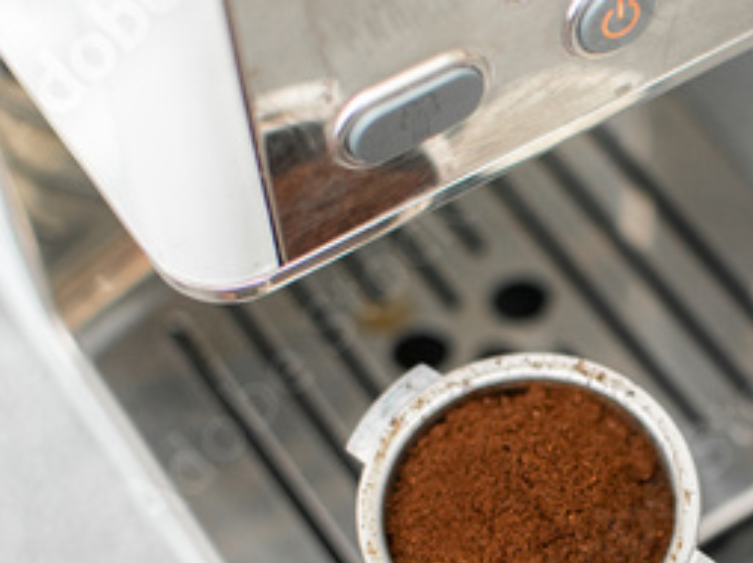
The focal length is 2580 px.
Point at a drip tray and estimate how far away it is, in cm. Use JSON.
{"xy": [505, 288], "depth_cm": 69.4}
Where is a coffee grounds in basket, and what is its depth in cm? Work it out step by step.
Location: (529, 514)
Edges: (389, 543), (671, 487)
Size in pixels = sqrt((671 - 389)^2 + (543 - 487)^2) = 288 px
Actual size: about 5.7 cm
Depth = focal length * actual size / size in pixels = 2580 * 5.7 / 288 = 51.1 cm
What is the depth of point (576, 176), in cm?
71.0
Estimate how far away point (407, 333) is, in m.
0.685
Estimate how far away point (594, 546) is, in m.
0.510
